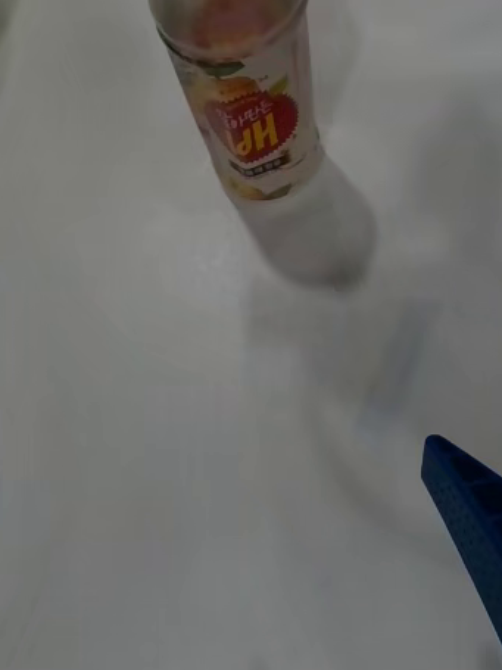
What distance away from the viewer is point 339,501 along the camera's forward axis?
0.321 meters

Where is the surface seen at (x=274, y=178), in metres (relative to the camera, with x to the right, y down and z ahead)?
(0.014, -0.091, 0.334)

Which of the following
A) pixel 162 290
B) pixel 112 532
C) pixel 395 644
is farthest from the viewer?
pixel 162 290

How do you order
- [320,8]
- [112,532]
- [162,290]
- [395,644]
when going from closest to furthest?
1. [395,644]
2. [112,532]
3. [162,290]
4. [320,8]

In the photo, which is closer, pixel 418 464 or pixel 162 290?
pixel 418 464

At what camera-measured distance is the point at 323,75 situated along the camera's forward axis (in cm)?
38.2

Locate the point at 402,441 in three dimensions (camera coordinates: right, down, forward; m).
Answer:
(0.082, 0.057, 0.323)

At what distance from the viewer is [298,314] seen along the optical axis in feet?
1.138

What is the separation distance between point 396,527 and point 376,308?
0.119 m

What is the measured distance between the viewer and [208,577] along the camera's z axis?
321 mm

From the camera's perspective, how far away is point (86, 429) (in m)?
0.349

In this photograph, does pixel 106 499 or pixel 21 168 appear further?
pixel 21 168

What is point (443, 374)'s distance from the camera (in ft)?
1.075

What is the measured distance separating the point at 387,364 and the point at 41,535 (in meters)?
0.223

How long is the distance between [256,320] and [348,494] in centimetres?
11.0

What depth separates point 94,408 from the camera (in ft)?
1.152

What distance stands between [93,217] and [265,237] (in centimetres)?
11.9

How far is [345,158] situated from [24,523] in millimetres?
298

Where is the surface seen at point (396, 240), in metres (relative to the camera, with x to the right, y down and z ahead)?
(0.087, -0.057, 0.349)

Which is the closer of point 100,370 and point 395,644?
point 395,644

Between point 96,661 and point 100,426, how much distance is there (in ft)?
0.412

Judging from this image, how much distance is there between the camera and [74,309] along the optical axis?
1.207ft

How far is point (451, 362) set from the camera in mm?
329
